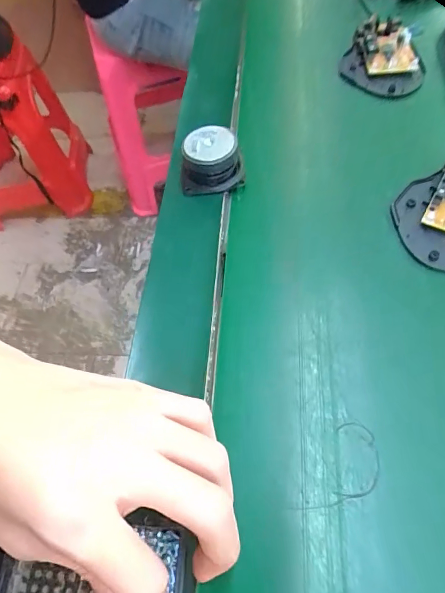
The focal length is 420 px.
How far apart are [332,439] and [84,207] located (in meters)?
1.28

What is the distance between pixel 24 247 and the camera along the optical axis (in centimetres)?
130.9

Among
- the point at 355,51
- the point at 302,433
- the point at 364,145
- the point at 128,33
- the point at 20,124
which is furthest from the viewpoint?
the point at 20,124

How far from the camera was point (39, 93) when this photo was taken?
1.25m

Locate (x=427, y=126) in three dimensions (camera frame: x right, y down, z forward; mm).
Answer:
(182, -150, 369)

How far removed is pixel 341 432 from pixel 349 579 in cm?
6.8

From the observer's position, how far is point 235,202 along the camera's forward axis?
12.97 inches

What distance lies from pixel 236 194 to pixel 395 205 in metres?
0.12

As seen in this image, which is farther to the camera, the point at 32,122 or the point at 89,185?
the point at 89,185

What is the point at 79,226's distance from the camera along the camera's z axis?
1.31m

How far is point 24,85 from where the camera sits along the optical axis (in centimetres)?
104.5

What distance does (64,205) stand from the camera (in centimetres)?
130.1

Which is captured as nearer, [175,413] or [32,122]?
[175,413]

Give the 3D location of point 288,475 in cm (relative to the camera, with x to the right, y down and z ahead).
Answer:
(3.6, 9.6, 22.3)

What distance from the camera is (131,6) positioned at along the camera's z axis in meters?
0.80

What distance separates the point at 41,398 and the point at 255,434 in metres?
0.12

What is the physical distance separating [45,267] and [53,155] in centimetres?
33.6

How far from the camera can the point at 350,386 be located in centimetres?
24.2

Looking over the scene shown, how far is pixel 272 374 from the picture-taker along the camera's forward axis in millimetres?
255

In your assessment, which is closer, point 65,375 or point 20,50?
point 65,375

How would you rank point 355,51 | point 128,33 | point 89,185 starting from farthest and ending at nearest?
point 89,185, point 128,33, point 355,51

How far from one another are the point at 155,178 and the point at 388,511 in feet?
4.04

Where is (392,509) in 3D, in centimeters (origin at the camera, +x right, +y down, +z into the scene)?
(8.6, 10.8, 21.1)
